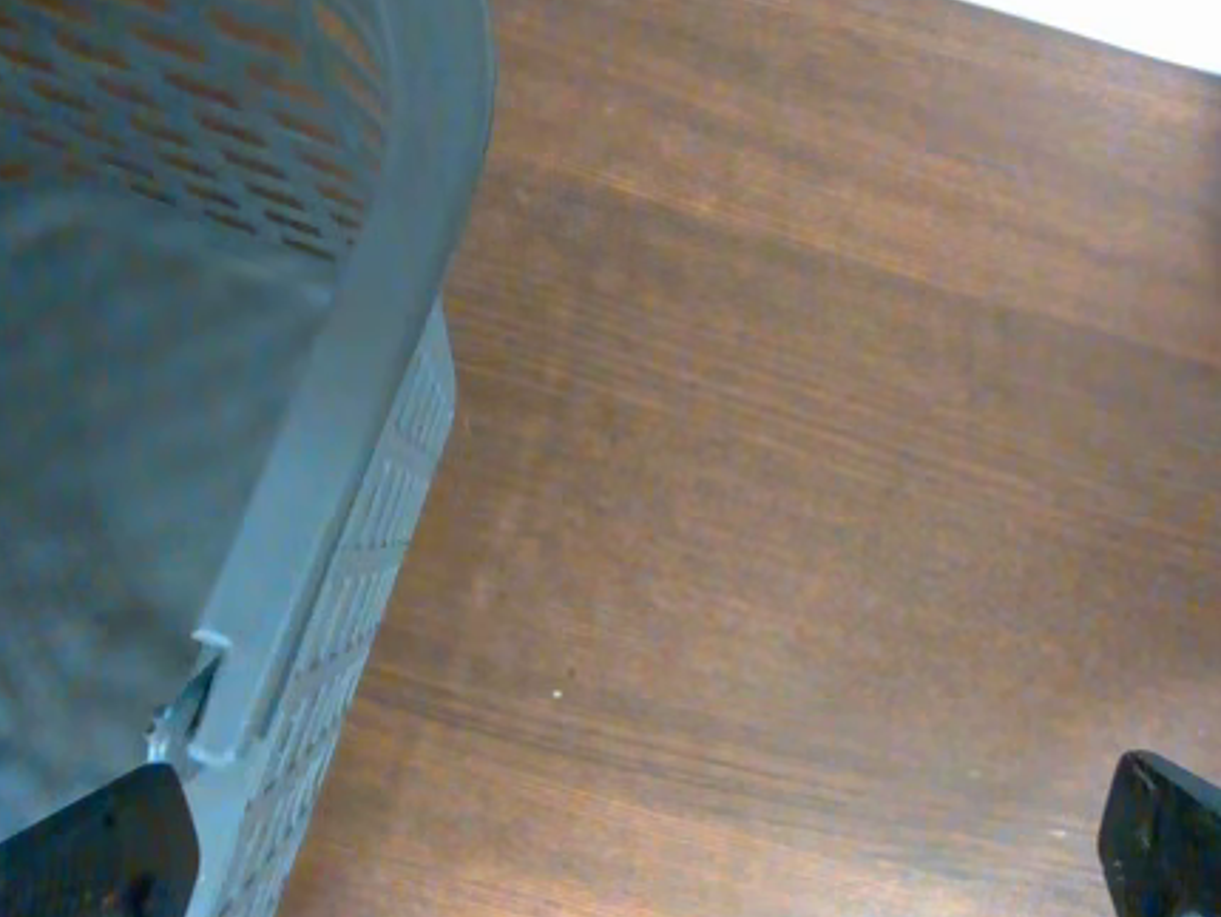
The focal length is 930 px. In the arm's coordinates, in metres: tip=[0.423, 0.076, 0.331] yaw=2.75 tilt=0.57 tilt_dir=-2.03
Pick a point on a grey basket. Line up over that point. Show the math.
Grey basket: pixel (115, 174)
Going straight down, the gripper lands at: (620, 637)
Offset right in the image ≈ -0.220 m
Offset up in the image ≈ 0.196 m
Image right, in the arm's axes = (cos(yaw), sin(yaw)) = (cos(2.75), sin(2.75)) = (-0.924, 0.382)
Image up, in the arm's axes = (-sin(yaw), cos(yaw)) = (-0.382, -0.924)
Move = offset right × image right + offset up × image up = -0.220 × (-0.924, 0.382) + 0.196 × (-0.382, -0.924) = (0.128, -0.265) m
New position = tip + move = (0.423, 0.076) + (0.128, -0.265) = (0.551, -0.189) m
Distance to move = √(0.128² + (-0.265)²) = 0.294 m
Lined up before the move (within 0.02 m)? 0.294 ≥ 0.02, so no
